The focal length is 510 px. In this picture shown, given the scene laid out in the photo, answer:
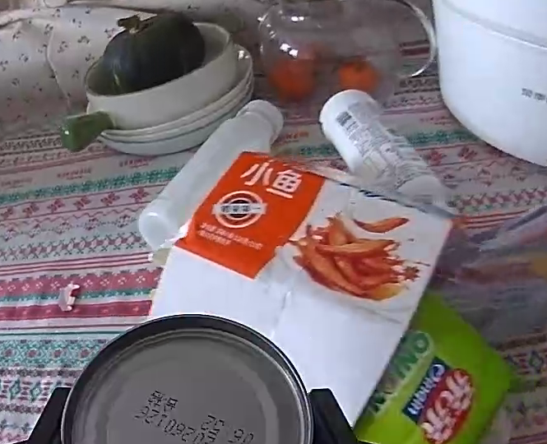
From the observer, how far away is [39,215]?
0.435m

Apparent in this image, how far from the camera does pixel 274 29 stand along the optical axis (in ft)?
1.468

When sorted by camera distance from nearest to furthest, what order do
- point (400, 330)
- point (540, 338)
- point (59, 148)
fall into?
1. point (400, 330)
2. point (540, 338)
3. point (59, 148)

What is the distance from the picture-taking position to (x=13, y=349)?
325mm

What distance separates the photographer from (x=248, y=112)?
0.432 meters

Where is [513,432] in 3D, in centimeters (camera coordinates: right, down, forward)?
(13.7, 11.1, 24.0)

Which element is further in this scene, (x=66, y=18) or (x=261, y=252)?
(x=66, y=18)

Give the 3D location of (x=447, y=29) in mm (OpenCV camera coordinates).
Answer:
(142, -154, 369)

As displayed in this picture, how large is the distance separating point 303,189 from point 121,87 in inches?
10.28

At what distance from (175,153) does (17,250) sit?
171mm

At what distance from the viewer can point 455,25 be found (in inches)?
13.89

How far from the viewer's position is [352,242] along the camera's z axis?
0.241 meters

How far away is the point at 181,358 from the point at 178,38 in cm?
39.9

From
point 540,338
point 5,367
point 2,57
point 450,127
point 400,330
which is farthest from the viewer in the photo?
point 2,57

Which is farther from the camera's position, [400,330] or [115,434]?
[400,330]

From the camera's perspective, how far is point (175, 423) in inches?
3.74

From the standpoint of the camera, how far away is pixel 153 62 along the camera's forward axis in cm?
43.5

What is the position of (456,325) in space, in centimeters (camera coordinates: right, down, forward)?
(8.5, 4.5, 21.9)

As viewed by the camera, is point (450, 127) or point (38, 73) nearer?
point (450, 127)

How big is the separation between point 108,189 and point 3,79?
28.5cm

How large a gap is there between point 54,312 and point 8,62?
397mm

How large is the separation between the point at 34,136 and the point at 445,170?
44.8cm

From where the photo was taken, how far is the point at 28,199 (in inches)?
17.98
